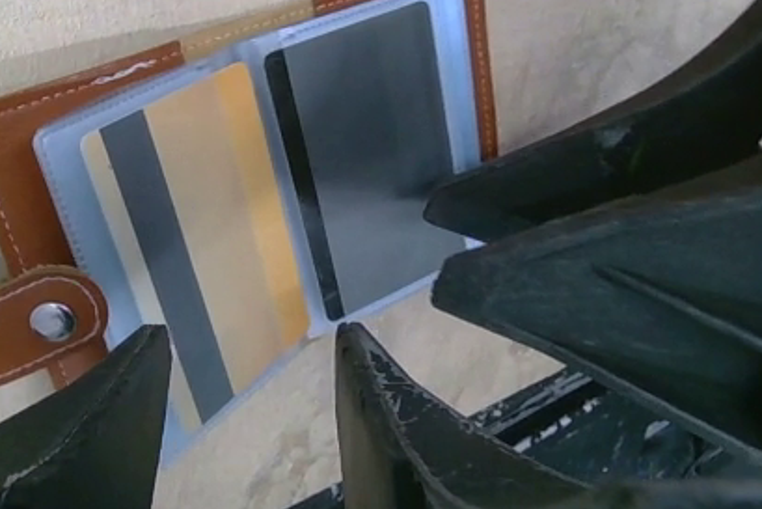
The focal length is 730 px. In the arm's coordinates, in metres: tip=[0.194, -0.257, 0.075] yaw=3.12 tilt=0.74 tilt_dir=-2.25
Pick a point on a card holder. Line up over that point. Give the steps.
Card holder: pixel (6, 345)
Going straight down, the gripper lands at: (180, 280)
Offset right in the image: about -0.042 m
Offset up in the image: about -0.006 m
Image right, in the arm's axes = (cos(yaw), sin(yaw)) = (cos(3.12), sin(3.12)) = (-1.000, 0.022)
Image up, in the arm's axes = (-sin(yaw), cos(yaw)) = (-0.022, -1.000)
Move = offset right * image right + offset up * image up = -0.042 * (-1.000, 0.022) + (-0.006) * (-0.022, -1.000) = (0.042, 0.005) m
Target = tip + move = (0.194, -0.257) + (0.042, 0.005) = (0.236, -0.252) m
Distance to move = sqrt(0.042^2 + 0.005^2) = 0.042 m
Lined up to begin with (within 0.02 m)? 0.042 >= 0.02, so no
